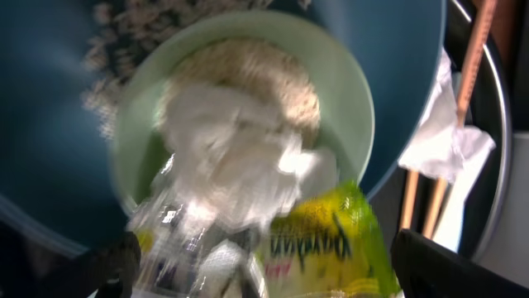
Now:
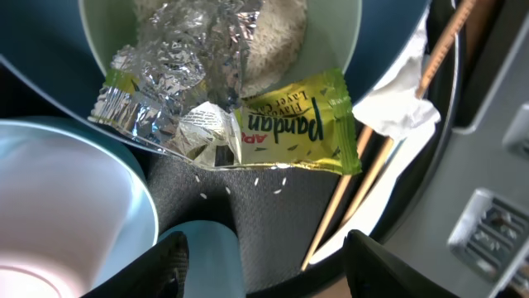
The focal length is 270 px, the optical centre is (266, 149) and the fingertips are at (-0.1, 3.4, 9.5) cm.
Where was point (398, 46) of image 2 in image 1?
[422, 100]
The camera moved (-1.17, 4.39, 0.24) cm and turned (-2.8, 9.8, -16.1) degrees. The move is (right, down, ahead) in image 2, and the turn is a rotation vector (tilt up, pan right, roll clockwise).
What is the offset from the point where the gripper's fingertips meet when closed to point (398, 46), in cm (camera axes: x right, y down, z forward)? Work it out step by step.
Match in image 1: (422, 100)
Lens distortion: small
With the camera's turn undone = (422, 100) rotated by (2.8, -9.8, 16.1) degrees = (375, 127)
Shift in y = 127 - 46 = 81 px
Pixels from centre = 127 - 149 = -22 px
Depth = (focal length * move down - pixels from centre * move ahead) / shift = (270 * 4.39 - (-22) * 0.24) / 81 = (1185.3 - (-5.28)) / 81 = 1190.58 / 81 = 14.7 cm
Right of the camera = (x - centre x) * depth / focal length = (398 - 266) * 14.7 / 270 = 7.2 cm
Down from the camera = (y - centre y) * depth / focal length = (46 - 149) * 14.7 / 270 = -5.6 cm
From the fingertips = (right, down, depth) - fingertips = (7.2, -5.6, 14.7) - (-0.1, 3.4, 9.5) = (7.3, -9.0, 5.2) cm
If I closed now, would that point be between the fingertips? no
